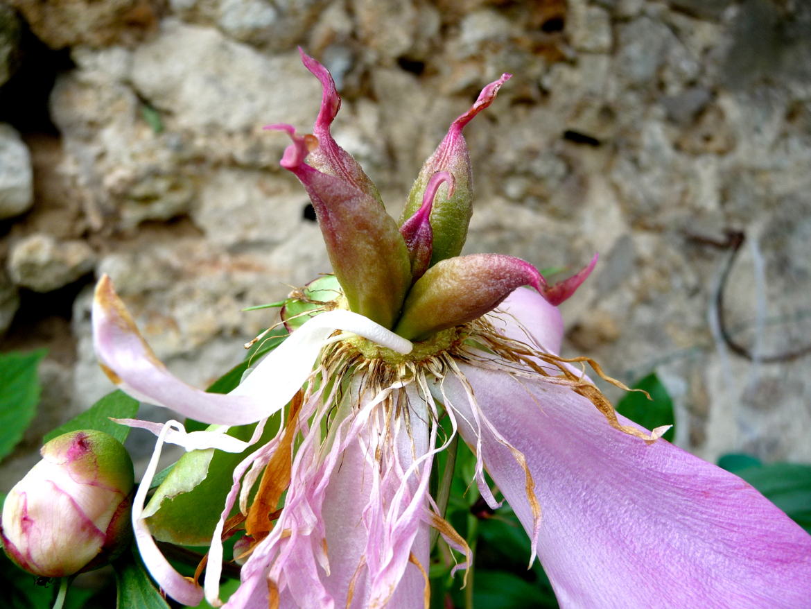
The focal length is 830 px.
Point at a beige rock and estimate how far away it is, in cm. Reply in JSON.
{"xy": [48, 262], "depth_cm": 31.9}
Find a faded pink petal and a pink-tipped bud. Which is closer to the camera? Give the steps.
Faded pink petal: at (205, 404), depth ≈ 11.8 cm
Pink-tipped bud: at (461, 191), depth ≈ 14.3 cm
Depths: 11.8 < 14.3
Closer: faded pink petal
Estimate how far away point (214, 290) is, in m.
0.346
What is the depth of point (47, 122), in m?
0.328
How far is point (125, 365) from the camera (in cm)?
11.1
